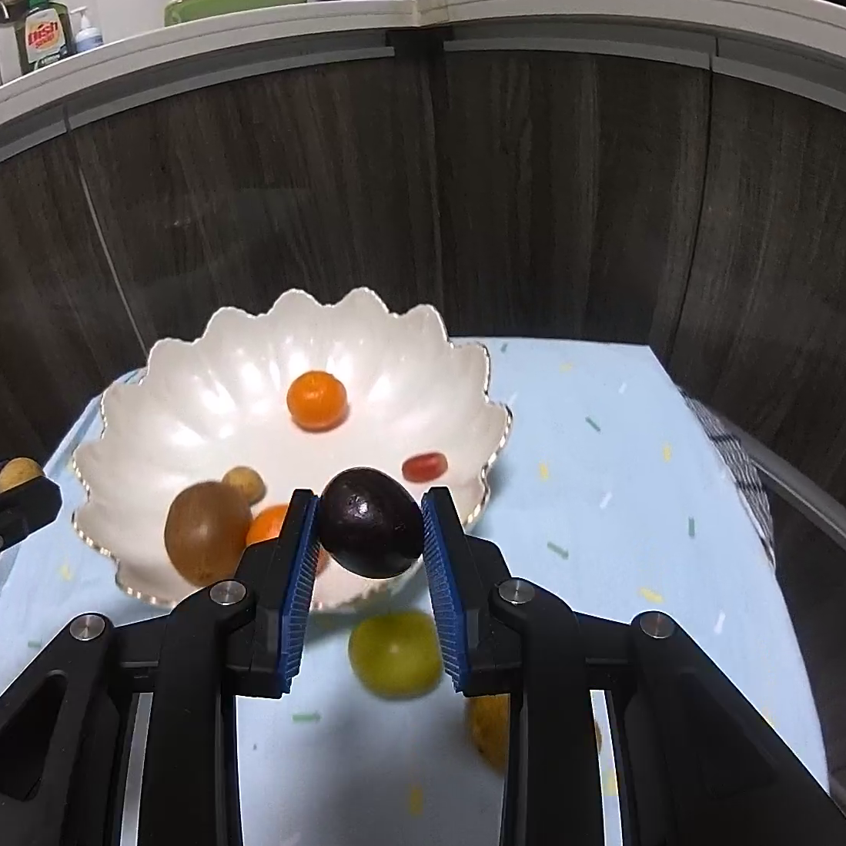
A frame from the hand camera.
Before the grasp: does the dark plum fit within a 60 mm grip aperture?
yes
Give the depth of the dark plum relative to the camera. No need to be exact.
107 mm
